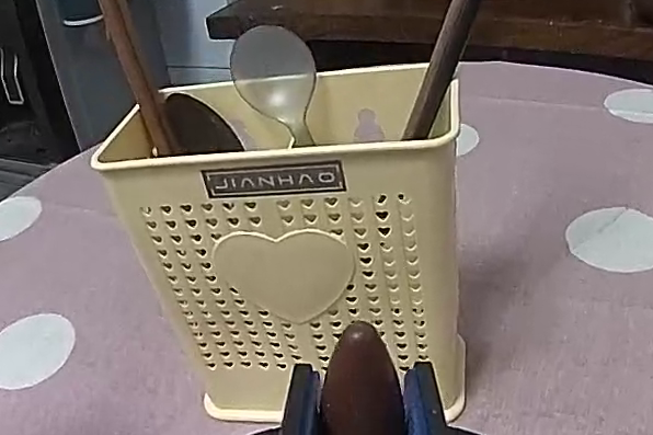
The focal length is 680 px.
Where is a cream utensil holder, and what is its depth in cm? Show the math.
Location: (264, 250)
Endpoints: (135, 248), (456, 241)
Size in the image = sqrt((456 - 135)**2 + (248 - 241)**2) = 321 px
Real size ~ 13.0 cm
Depth = focal length * real size / size in the image = 680 * 13.0 / 321 = 27.5 cm
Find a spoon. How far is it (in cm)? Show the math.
Location: (271, 61)
Endpoints: (236, 86), (314, 86)
Size in the image = 314 - 236 = 78 px
Real size ~ 3.3 cm
Depth = focal length * real size / size in the image = 680 * 3.3 / 78 = 28.8 cm
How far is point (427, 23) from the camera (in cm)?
82.0
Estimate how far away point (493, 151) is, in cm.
51.3
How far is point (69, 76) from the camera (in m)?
0.939
